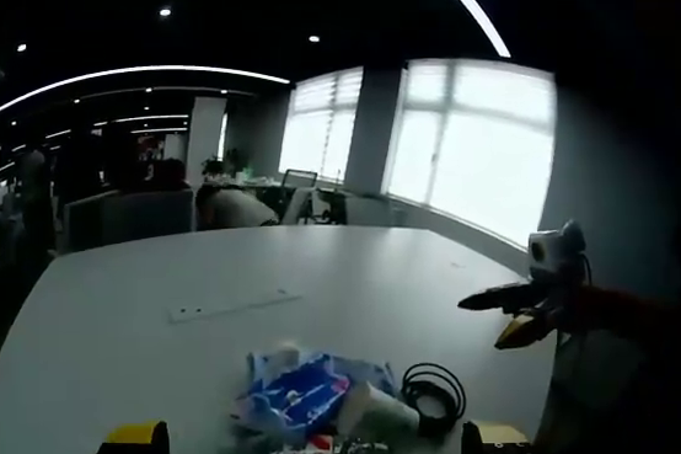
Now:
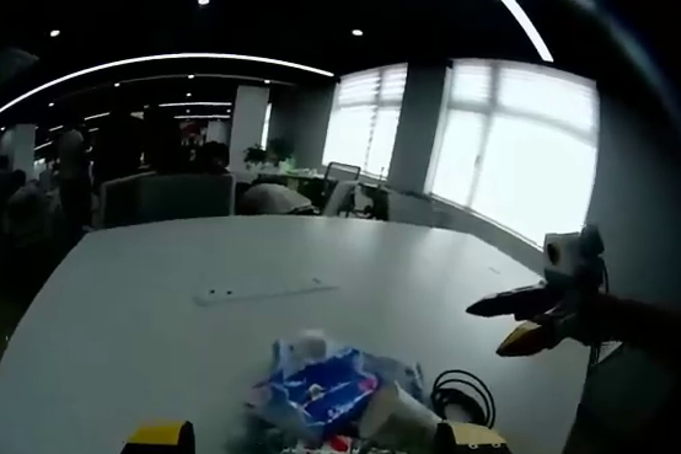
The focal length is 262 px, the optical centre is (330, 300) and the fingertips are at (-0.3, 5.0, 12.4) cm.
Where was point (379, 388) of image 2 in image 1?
[351, 387]
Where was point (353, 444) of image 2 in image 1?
[334, 442]
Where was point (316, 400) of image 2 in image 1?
[295, 405]
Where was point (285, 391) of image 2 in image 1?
[267, 400]
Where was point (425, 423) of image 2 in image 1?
[399, 416]
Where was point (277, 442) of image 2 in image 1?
[264, 447]
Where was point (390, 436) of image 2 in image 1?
[366, 430]
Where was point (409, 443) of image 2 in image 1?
[386, 435]
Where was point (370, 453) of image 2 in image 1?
[351, 448]
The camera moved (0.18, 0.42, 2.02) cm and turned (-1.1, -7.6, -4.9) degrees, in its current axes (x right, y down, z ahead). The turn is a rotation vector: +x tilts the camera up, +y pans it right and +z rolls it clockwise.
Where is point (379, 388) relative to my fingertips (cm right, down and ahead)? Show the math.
Match in image 1: (351, 387)
Lens distortion: small
Corrected for the turn = (351, 387) rotated by (1.1, 7.6, 4.9) degrees = (379, 386)
Shift in y = 386 − 388 = -2 px, too small to triangulate
Depth by eye ≈ 27.9 cm
Right of the camera ≈ 5.5 cm
Down from the camera ≈ 9.8 cm
Offset = (right, down, depth) − fingertips = (5.5, 9.8, 27.9) − (-0.3, 5.0, 12.4) = (5.8, 4.8, 15.5) cm
Between the fingers? no
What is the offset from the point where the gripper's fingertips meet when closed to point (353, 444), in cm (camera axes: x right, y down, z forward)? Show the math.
Match in image 1: (334, 442)
Lens distortion: too large to triangulate
Depth by eye ≈ 21.9 cm
Right of the camera ≈ 2.2 cm
Down from the camera ≈ 13.5 cm
Offset = (right, down, depth) − fingertips = (2.2, 13.5, 21.9) − (-0.3, 5.0, 12.4) = (2.5, 8.5, 9.5) cm
Between the fingers? no
